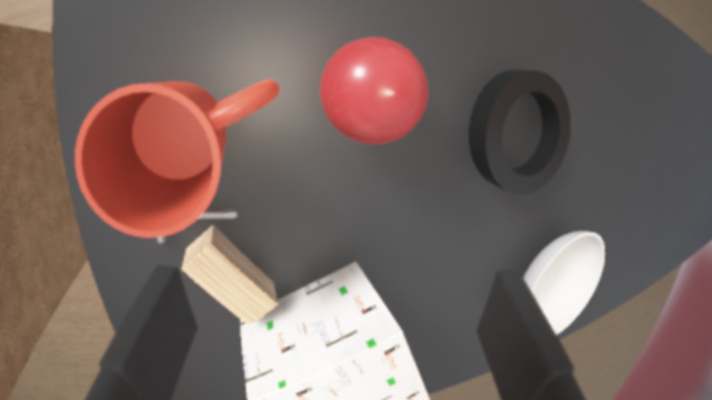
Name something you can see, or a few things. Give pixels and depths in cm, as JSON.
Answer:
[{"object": "ball", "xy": [373, 91], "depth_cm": 18.0}, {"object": "block", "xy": [230, 277], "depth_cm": 22.4}, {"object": "mug", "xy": [158, 152], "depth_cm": 20.7}, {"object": "box", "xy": [334, 372], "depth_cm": 20.1}, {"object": "bowl", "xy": [566, 275], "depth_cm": 39.8}]

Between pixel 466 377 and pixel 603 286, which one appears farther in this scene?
pixel 603 286

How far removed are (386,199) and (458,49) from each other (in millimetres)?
134

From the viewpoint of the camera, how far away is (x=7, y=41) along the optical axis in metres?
0.338

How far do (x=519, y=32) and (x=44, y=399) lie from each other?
7.168 feet

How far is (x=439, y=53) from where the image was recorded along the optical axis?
0.251m

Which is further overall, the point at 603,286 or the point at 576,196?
the point at 603,286

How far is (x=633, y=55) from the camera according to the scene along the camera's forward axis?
12.96 inches

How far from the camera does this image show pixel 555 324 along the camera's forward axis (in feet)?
1.274

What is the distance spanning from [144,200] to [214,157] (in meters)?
0.065

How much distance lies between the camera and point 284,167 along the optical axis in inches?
9.60

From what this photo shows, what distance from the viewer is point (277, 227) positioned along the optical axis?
10.11 inches

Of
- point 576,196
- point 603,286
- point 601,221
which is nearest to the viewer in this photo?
point 576,196

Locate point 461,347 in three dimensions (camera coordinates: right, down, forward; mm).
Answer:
(126, 174, 380)

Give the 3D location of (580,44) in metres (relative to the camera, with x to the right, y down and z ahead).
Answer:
(0.237, -0.163, 0.294)

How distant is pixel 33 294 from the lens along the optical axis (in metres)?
0.420

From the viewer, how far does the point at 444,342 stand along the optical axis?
36.5 cm

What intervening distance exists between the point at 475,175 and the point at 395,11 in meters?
0.155
